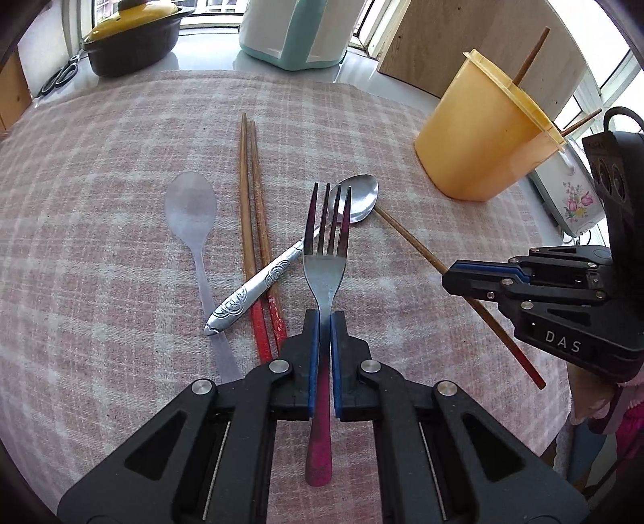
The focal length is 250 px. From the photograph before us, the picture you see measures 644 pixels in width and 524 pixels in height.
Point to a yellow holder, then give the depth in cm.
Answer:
(478, 136), 16.9 cm

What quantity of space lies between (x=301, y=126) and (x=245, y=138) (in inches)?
2.32

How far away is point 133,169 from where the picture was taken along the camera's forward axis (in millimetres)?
146

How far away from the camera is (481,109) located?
154 mm

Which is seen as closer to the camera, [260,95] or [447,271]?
[447,271]

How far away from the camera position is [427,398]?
0.066 meters

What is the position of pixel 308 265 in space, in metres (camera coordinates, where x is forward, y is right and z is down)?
(0.132, -0.008, 0.006)

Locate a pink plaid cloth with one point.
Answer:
[100,181]

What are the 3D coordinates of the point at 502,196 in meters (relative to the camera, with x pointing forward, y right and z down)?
(0.299, 0.275, -0.089)

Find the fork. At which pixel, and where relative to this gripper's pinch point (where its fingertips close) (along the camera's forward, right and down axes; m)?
(325,272), offset (0.001, 0.001, -0.025)

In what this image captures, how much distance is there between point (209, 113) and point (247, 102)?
1.70 inches

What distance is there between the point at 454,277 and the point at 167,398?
0.191 metres

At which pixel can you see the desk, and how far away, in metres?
(193, 60), 0.231 metres

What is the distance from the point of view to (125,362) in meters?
0.099

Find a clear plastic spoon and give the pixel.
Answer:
(191, 210)

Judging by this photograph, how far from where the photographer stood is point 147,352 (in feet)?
0.353

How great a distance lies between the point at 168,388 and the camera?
4.08 inches

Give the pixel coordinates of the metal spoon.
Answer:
[354,199]

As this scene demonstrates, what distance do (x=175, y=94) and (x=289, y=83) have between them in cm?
13.4

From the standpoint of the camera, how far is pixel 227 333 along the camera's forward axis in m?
0.128

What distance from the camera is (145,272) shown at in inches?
4.90

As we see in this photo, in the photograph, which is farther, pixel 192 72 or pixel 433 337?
pixel 192 72

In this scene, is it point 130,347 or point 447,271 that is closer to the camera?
point 130,347
